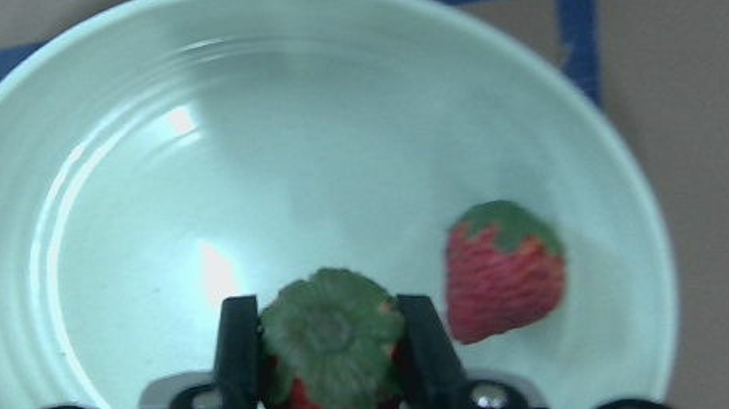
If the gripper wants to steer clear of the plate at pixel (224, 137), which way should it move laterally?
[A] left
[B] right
[B]
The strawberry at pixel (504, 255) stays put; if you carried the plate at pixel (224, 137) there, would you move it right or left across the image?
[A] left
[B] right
[B]
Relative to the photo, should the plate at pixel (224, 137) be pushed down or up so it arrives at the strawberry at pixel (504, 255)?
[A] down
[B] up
[A]
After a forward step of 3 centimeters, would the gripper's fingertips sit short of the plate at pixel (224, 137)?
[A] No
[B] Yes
[B]
